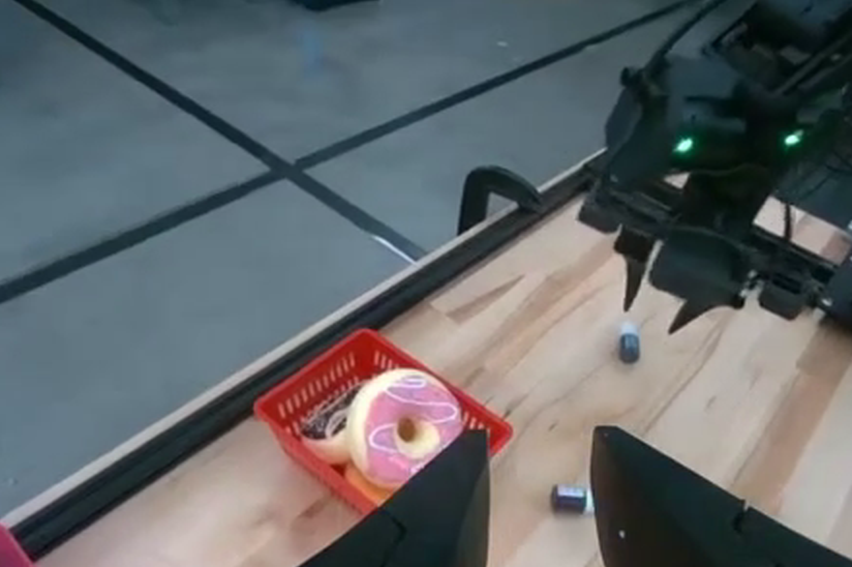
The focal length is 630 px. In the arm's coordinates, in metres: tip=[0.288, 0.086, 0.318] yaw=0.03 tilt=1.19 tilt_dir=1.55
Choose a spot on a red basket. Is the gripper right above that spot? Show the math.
Red basket: at (316, 403)
Where the gripper would land: below the image
Gap right in the image ≈ -0.108 m
Gap up in the image ≈ 0.255 m
Image right, in the arm's axes = (cos(yaw), sin(yaw)) = (cos(0.03), sin(0.03)) = (1.000, 0.030)
Image up, in the arm's axes = (-sin(yaw), cos(yaw)) = (-0.030, 1.000)
Move = gap right × image right + gap up × image up = -0.108 × (1.000, 0.030) + 0.255 × (-0.030, 1.000) = (-0.116, 0.252) m
Goal = tip + move = (0.288, 0.086) + (-0.116, 0.252) = (0.172, 0.338) m
Length of the move = √((-0.116)² + 0.252²) = 0.277 m
Lined up (within 0.02 m)? 0.277 ≥ 0.02, so no
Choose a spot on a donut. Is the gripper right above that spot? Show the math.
Donut: at (399, 424)
Where the gripper would land: below the image
Gap right in the image ≈ -0.041 m
Gap up in the image ≈ 0.207 m
Image right, in the arm's axes = (cos(yaw), sin(yaw)) = (cos(0.03), sin(0.03)) = (1.000, 0.030)
Image up, in the arm's axes = (-sin(yaw), cos(yaw)) = (-0.030, 1.000)
Move = gap right × image right + gap up × image up = -0.041 × (1.000, 0.030) + 0.207 × (-0.030, 1.000) = (-0.047, 0.206) m
Goal = tip + move = (0.288, 0.086) + (-0.047, 0.206) = (0.241, 0.292) m
Length of the move = √((-0.047)² + 0.206²) = 0.211 m
Lined up (within 0.02 m)? 0.211 ≥ 0.02, so no
